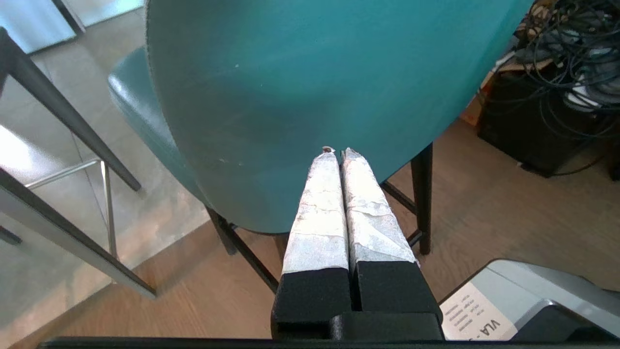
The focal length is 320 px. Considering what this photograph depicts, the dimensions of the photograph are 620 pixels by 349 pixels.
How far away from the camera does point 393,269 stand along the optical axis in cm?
7.7

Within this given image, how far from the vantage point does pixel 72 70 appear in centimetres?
169.5

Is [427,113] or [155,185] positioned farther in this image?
[155,185]

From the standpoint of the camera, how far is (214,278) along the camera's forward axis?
0.870 metres

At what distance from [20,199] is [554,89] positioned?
1139 millimetres

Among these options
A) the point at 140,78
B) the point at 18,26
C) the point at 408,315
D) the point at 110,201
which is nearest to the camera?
the point at 408,315

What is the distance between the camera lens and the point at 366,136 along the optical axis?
21.9 cm

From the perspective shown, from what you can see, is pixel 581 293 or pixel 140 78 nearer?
pixel 140 78

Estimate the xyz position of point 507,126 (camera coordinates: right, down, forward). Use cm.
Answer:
(59.9, -15.7, 94.7)

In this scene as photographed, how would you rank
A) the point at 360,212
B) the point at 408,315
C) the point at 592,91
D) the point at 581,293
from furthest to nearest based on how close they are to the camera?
the point at 592,91 > the point at 581,293 > the point at 360,212 > the point at 408,315

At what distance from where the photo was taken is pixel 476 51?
231mm

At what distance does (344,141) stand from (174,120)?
4.09 inches

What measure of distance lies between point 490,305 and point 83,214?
1.203m

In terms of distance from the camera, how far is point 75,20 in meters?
1.860

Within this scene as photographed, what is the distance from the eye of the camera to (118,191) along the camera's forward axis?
1.107 meters

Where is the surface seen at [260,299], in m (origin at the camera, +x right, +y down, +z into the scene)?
(-0.132, 0.320, 0.823)

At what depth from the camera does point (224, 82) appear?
144 millimetres

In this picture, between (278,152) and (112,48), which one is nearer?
(278,152)

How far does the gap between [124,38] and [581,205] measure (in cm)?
230.6

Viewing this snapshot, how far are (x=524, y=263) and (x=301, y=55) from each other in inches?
23.77

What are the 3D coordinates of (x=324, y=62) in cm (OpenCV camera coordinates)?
(0.6, -5.4, 14.7)

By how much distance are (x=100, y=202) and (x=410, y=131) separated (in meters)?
1.160

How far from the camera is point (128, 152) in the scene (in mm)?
1231
